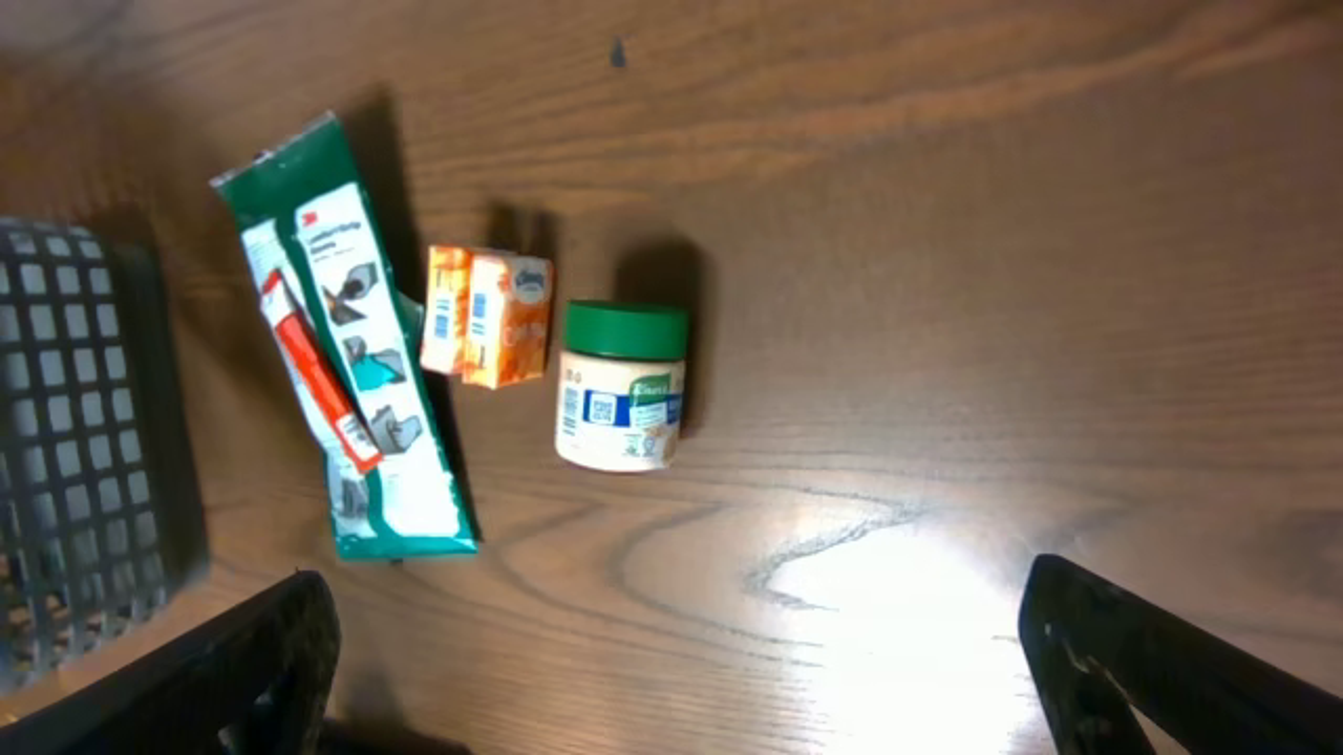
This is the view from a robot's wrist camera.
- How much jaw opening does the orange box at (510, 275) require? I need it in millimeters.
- 48 mm
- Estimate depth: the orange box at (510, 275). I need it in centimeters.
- 37.8 cm
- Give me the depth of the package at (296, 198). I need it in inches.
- 17.9 in
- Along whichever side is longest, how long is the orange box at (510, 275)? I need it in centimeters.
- 7.4 cm
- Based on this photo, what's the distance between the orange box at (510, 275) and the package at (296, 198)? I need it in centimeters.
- 18.9 cm
